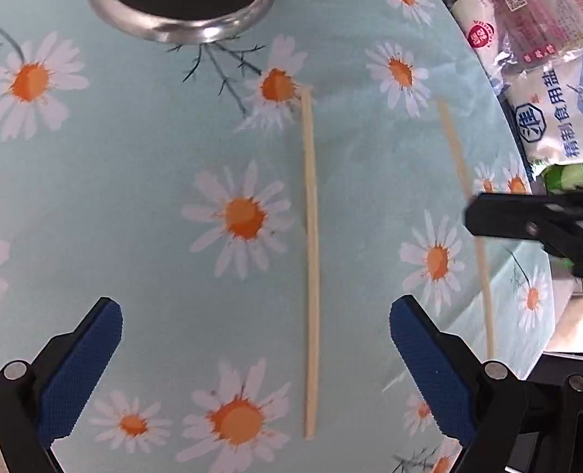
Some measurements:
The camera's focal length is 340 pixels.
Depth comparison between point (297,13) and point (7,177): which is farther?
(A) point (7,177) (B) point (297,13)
B
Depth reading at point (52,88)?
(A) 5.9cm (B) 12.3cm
B
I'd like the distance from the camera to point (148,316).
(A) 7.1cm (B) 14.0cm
B
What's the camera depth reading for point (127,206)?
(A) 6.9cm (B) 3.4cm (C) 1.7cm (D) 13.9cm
D
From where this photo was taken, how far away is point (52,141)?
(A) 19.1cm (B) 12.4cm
B
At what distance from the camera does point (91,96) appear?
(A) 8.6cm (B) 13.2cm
B
